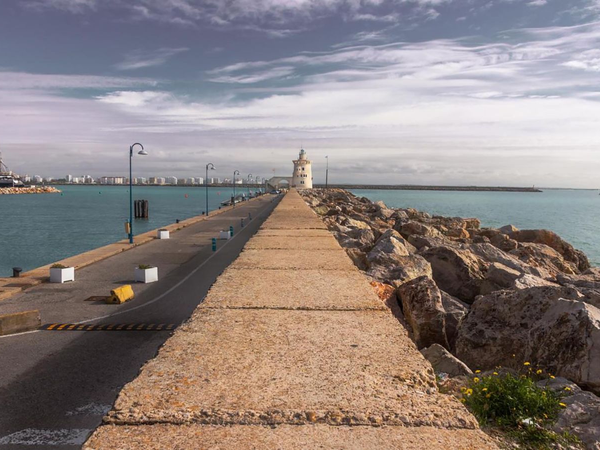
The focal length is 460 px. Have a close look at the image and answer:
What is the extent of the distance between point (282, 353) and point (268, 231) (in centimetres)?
1087

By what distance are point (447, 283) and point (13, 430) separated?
38.4 feet

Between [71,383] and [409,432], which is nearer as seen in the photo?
[409,432]

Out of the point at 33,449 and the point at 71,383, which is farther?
the point at 71,383

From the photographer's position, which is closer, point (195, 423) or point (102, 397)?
point (195, 423)

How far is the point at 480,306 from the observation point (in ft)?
28.5

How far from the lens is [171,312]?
13.0 meters

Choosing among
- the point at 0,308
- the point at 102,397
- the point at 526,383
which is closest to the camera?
the point at 526,383

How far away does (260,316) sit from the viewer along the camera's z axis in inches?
242

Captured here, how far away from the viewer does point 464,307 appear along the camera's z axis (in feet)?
36.5

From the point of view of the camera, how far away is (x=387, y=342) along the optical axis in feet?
17.2

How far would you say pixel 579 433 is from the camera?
4602 millimetres

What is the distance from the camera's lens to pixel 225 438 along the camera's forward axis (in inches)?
133

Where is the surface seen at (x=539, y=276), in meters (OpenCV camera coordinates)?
(8.49, 1.82, 16.45)

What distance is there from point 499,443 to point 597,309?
4194mm

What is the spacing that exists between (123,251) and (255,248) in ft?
50.6

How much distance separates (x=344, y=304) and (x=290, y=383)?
8.78ft

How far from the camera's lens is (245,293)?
727 cm

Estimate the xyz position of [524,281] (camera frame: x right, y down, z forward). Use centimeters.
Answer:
(540, 136, 1113)

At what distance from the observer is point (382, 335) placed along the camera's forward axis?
5.45m

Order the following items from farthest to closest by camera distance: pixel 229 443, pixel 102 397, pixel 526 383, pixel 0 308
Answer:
pixel 0 308, pixel 102 397, pixel 526 383, pixel 229 443

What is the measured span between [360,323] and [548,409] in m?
2.23

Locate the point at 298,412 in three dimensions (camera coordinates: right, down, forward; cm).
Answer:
(-1, 151, 370)
